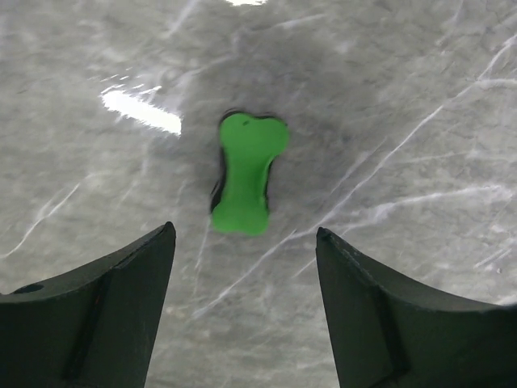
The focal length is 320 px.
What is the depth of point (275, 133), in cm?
17.0
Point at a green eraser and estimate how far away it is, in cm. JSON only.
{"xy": [252, 141], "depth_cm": 17.1}
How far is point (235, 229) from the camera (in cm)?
19.5
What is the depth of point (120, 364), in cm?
9.3
